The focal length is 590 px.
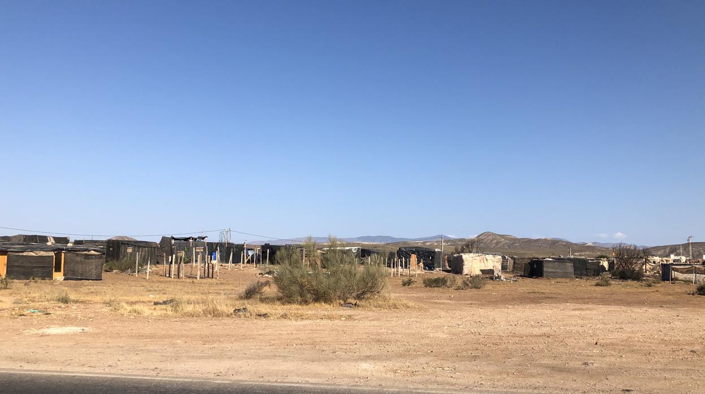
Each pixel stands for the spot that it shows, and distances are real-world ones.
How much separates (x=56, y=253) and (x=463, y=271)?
33812mm

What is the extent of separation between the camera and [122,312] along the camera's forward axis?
59.3ft

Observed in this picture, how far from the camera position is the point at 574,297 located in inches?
1121

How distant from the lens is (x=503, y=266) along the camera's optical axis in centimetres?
6191

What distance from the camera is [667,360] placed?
1059 cm

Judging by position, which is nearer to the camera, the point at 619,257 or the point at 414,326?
the point at 414,326

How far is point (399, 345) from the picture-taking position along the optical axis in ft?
39.8

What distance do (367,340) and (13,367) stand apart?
6.74m

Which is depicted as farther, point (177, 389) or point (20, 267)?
point (20, 267)

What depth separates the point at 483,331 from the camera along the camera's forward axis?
14570 millimetres

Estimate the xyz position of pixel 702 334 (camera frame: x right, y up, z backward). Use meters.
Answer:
(8.36, -3.28, -14.06)

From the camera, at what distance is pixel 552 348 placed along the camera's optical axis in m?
11.9

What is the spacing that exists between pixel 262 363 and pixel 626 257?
49399 mm

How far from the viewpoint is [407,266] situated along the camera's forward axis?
59.2m

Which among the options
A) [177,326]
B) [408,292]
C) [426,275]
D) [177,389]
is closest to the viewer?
[177,389]

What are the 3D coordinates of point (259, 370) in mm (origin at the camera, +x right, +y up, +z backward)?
(-1514, -2814, -9539)

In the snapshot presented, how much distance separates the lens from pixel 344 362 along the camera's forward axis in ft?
33.8

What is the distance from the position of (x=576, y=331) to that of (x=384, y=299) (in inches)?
335

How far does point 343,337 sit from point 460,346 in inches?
104

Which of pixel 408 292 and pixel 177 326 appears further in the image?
pixel 408 292

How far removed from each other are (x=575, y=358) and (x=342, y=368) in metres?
4.39

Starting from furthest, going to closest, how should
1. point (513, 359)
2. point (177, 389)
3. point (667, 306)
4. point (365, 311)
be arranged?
point (667, 306), point (365, 311), point (513, 359), point (177, 389)

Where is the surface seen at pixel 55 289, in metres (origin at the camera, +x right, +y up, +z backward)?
(-13.62, -4.26, -27.02)
